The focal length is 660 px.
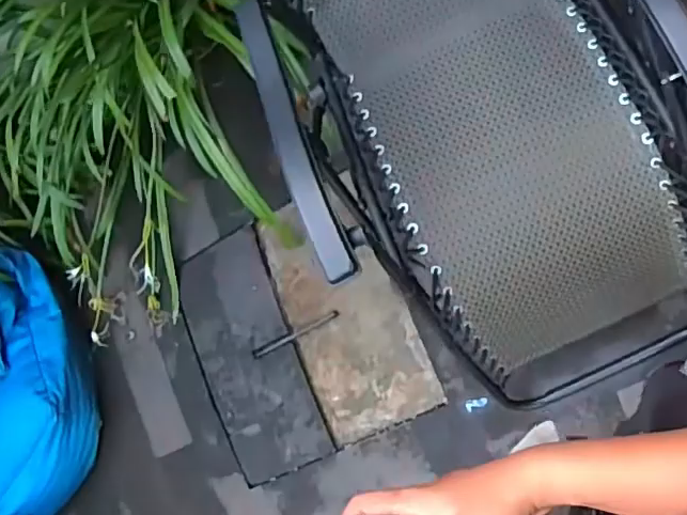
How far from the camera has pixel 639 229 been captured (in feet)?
3.39

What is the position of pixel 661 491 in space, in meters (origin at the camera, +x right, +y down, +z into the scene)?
(0.182, 0.140, 0.338)

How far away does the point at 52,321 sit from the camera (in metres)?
1.81

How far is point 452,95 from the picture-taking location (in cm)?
112.6

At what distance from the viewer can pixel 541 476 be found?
1.227ft

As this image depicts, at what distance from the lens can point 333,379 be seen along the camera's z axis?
1590 mm

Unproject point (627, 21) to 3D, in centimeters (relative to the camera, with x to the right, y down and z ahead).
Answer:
(46.3, -42.6, 102.6)

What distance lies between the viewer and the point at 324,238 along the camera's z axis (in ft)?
3.16

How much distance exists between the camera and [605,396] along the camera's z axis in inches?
51.40

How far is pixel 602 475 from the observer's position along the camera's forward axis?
35.7cm

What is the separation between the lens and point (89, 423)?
1.77 meters

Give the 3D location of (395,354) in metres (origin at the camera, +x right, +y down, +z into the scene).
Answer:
(0.122, 0.228, 1.558)
